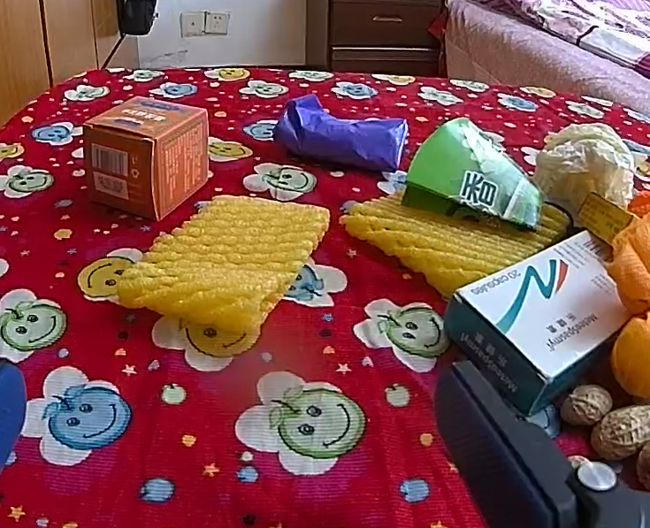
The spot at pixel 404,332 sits 8.0 inches from the camera.
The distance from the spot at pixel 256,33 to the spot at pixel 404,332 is 75.4 inches.
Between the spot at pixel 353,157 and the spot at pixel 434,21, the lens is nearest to the spot at pixel 353,157.
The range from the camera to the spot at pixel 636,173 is 13.5 inches.
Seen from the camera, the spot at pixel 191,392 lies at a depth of 6.8 inches.
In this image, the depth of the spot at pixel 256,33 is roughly 74.1 inches.
